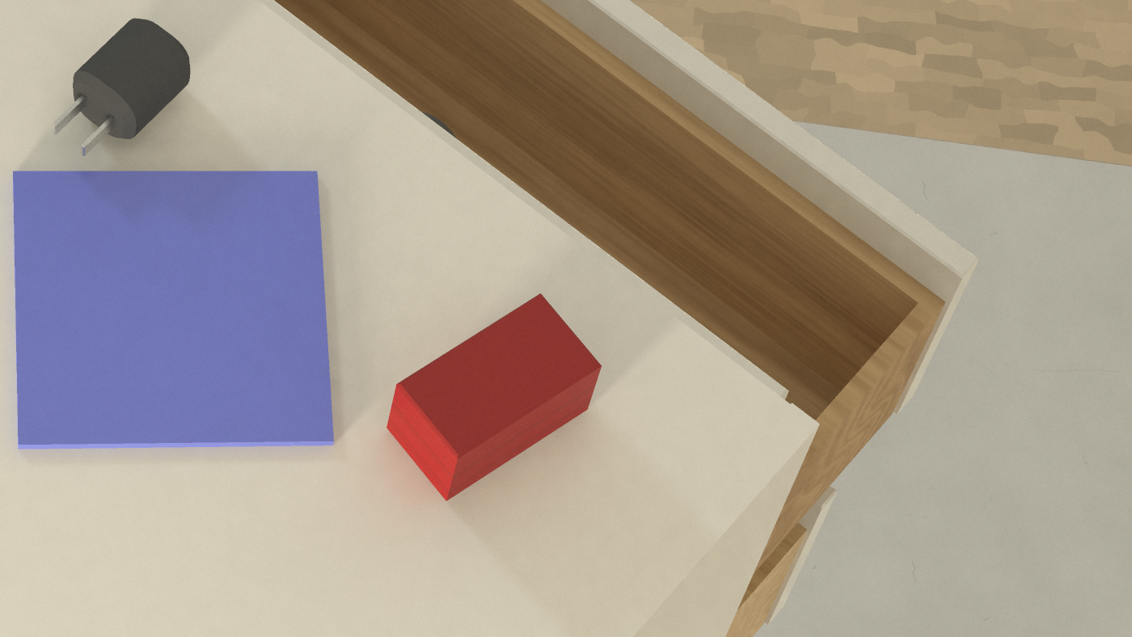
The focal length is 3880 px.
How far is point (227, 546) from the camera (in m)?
1.275
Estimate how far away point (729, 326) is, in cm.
165.5
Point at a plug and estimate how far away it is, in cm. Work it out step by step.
Position in the image: (128, 82)
Opposite edges: (89, 59), (150, 121)
Apparent span = √((150 − 89)² + (121 − 59)²) = 87 px
Physical span ≈ 2.9 cm
Depth = focal length × physical span ÷ apparent span = 3880 × 2.9 ÷ 87 = 129.3 cm
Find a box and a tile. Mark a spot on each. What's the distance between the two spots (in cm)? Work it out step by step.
Box: pixel (492, 396), depth ≈ 127.7 cm
Tile: pixel (170, 310), depth ≈ 131.0 cm
Difference across the image ≈ 11.3 cm
Depth difference = 131.0 − 127.7 = 3.3 cm
Straight-line distance = √(difference across the image² + depth difference²) = √(11.3² + 3.3²) = 11.8 cm
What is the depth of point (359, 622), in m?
1.269
